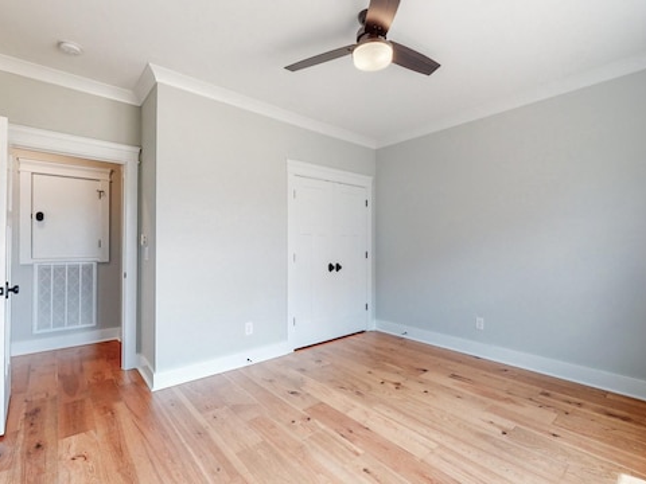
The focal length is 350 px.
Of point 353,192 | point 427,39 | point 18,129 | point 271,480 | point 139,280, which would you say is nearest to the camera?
point 271,480

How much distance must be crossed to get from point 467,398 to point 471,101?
2656mm

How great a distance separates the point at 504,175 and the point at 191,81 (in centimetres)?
291

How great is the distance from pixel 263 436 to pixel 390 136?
352 cm

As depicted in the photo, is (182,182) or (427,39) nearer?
(427,39)

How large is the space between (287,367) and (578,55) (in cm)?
346

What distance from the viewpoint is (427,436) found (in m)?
2.04

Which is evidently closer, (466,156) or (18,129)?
(18,129)

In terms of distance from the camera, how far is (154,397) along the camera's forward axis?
2.72m

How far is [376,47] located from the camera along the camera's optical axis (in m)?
1.88

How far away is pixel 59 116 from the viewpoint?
297 centimetres

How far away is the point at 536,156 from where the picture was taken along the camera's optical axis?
2.95 metres

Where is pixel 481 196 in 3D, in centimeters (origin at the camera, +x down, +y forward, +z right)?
(-46, 336, 161)

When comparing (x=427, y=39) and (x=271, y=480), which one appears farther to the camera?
(x=427, y=39)

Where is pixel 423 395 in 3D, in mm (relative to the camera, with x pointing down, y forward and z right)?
(1177, 2571, 774)

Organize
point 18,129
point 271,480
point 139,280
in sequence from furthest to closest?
point 139,280 > point 18,129 > point 271,480

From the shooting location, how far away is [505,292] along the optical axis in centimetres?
318

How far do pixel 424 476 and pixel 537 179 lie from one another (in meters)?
2.57

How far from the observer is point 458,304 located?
11.7 feet

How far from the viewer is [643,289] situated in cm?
235

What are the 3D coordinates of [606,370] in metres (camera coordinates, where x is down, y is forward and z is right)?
(1.02, 2.53, 2.25)

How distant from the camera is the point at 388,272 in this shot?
173 inches

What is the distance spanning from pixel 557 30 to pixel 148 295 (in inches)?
143
